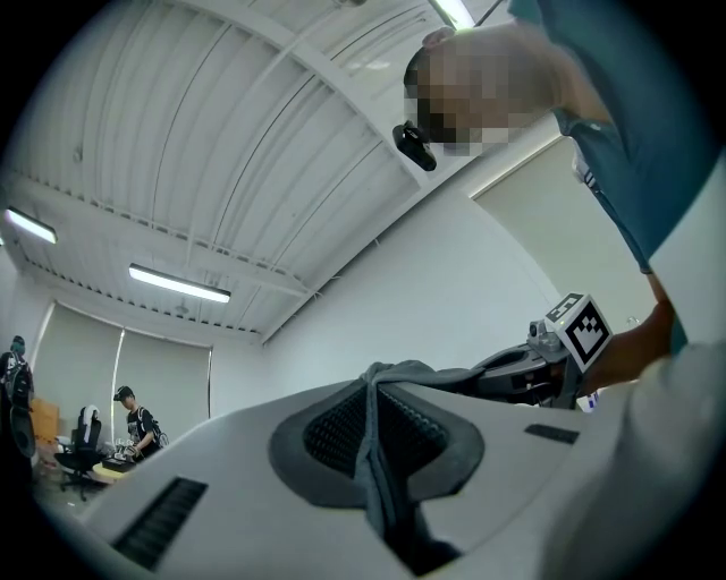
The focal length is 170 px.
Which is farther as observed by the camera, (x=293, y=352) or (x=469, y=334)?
(x=293, y=352)

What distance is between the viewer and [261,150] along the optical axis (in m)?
0.92

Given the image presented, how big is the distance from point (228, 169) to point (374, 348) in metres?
1.93

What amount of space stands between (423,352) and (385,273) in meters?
0.80

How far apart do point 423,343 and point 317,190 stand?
60.48 inches

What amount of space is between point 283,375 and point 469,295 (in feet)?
9.12

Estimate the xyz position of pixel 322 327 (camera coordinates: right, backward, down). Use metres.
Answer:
(-0.524, -2.048, 0.430)

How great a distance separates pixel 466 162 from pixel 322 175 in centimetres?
127.3

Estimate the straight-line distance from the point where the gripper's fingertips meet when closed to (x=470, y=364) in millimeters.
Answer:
1157

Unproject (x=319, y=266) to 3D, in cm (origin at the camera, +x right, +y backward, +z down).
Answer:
(-57.4, -208.1, -33.0)

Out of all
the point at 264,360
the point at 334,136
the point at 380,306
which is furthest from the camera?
the point at 264,360

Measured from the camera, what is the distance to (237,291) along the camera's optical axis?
2030 mm

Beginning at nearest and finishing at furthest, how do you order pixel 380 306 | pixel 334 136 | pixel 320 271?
pixel 334 136 → pixel 380 306 → pixel 320 271

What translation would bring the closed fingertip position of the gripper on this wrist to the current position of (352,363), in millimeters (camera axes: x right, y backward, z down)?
(-137, -1497, 635)

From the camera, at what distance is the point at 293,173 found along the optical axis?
1153 mm

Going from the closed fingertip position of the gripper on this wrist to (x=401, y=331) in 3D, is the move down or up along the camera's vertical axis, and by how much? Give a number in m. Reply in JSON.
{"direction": "down", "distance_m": 0.261}

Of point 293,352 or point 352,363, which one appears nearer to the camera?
point 352,363

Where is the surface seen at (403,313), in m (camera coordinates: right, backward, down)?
(0.316, -1.400, 0.168)

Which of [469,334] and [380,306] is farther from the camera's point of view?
[380,306]

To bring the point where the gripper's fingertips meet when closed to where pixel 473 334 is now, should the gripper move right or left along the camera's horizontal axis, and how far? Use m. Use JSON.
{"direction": "right", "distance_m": 0.703}

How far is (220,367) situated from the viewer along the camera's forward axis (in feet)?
7.52

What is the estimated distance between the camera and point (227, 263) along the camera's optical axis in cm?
151.5

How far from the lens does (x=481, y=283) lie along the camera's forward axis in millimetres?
1045

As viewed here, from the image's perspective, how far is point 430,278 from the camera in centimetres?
131.7

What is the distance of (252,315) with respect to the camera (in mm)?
2578

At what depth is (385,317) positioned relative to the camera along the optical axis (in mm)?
1504

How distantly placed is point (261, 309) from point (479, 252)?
9.659ft
